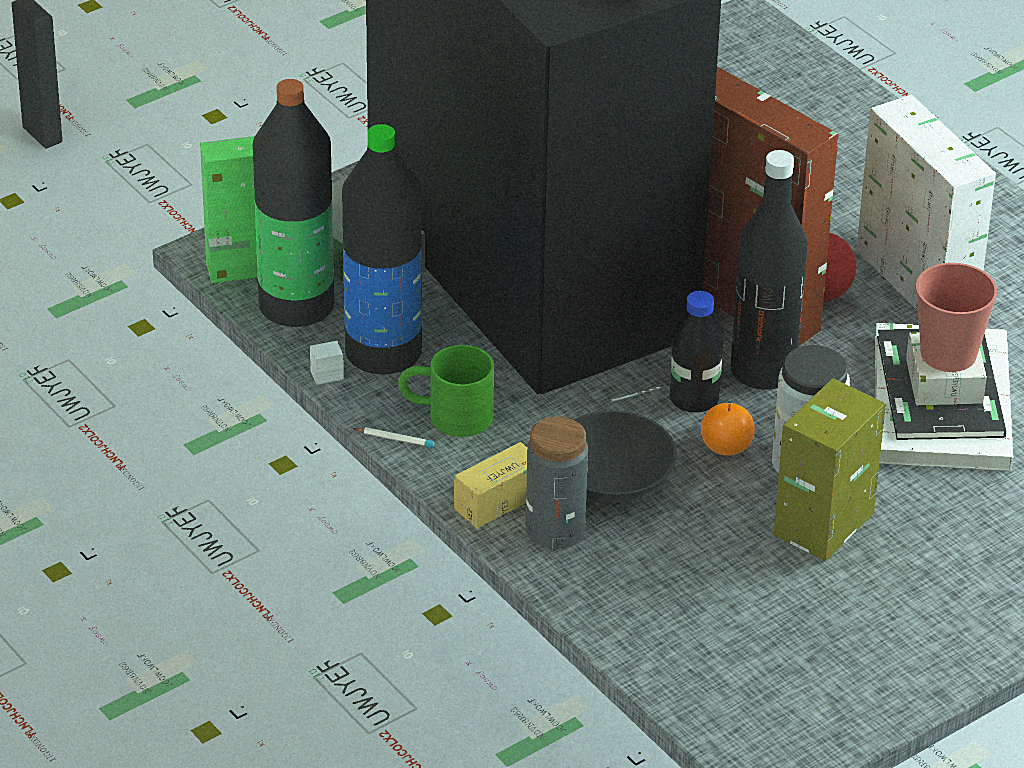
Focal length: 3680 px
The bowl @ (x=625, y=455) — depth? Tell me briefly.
Maybe 408 cm.

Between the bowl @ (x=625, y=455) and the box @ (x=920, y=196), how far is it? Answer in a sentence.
It's about 46 cm.

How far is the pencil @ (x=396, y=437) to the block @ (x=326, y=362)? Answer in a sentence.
It's about 13 cm.

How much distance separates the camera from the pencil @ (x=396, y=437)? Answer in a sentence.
The depth is 410 cm.

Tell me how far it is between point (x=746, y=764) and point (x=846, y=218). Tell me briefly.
Best guess: 91 cm.

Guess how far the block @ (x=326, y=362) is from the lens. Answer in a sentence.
The block @ (x=326, y=362) sits about 416 cm away.

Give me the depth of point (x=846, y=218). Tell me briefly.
Around 442 cm.

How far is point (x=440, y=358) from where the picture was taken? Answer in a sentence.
That's 411 cm.

